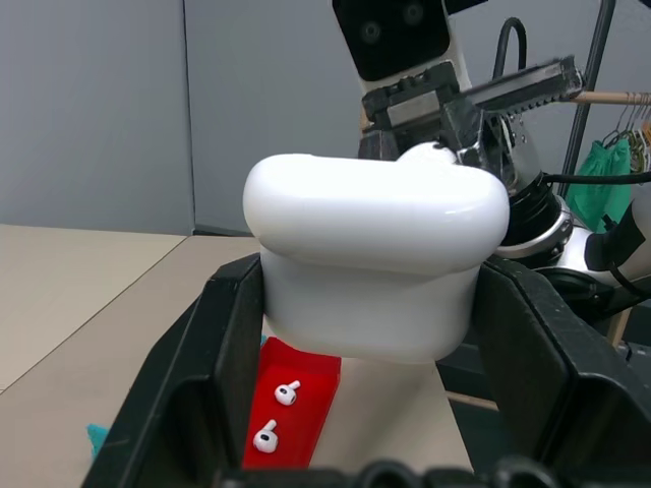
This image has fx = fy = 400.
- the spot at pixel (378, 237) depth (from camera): 8cm.
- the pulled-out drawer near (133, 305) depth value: Not in view.
